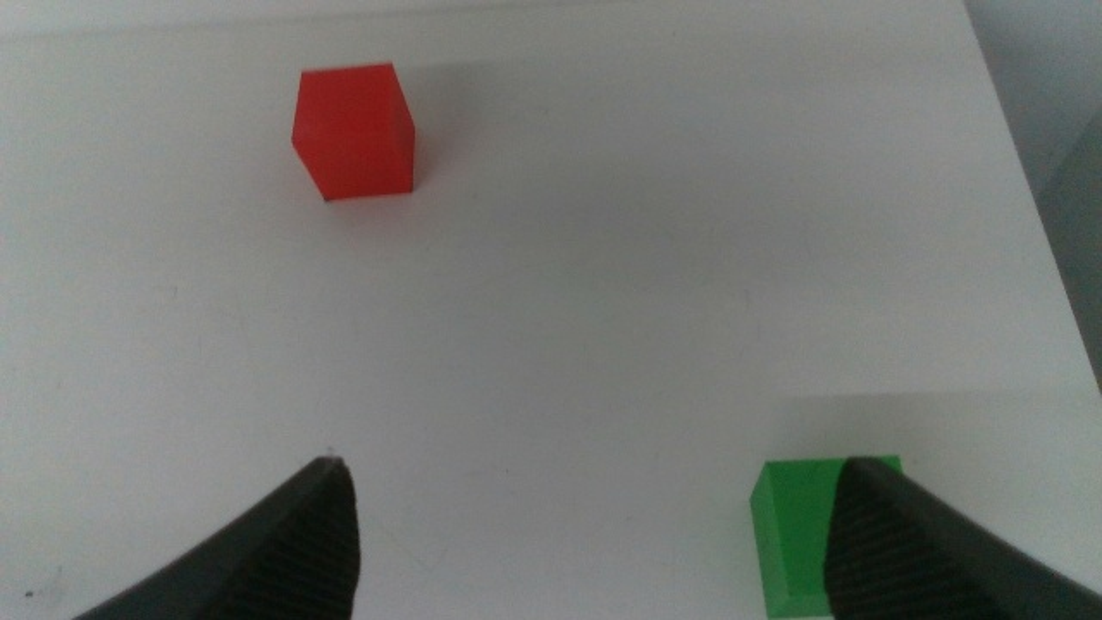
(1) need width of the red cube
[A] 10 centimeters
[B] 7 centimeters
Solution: B
